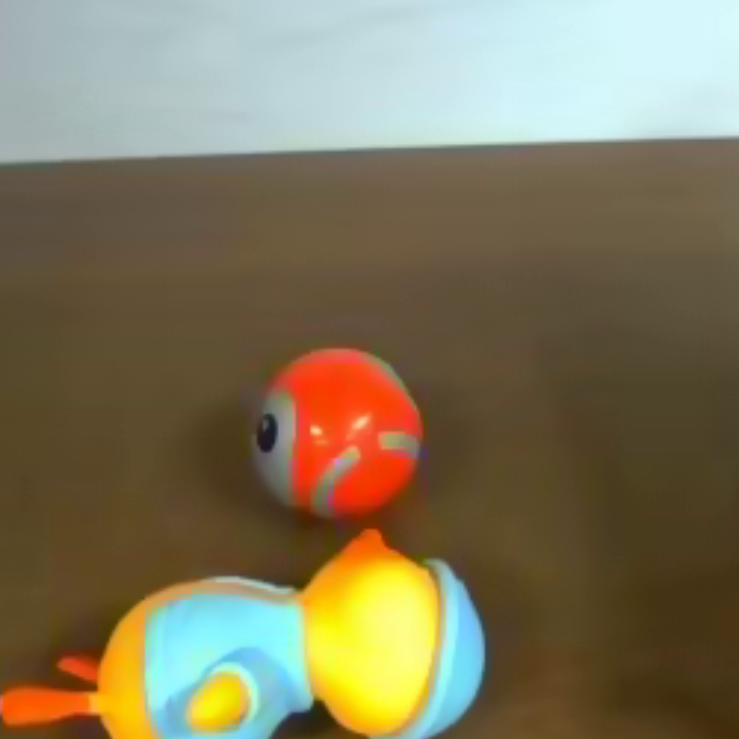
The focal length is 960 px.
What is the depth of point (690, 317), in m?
0.455
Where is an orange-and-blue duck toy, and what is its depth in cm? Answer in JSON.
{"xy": [273, 675], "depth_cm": 24.0}
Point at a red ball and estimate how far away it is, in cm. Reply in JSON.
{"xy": [341, 436], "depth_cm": 31.0}
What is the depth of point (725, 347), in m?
0.434
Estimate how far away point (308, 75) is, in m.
0.586
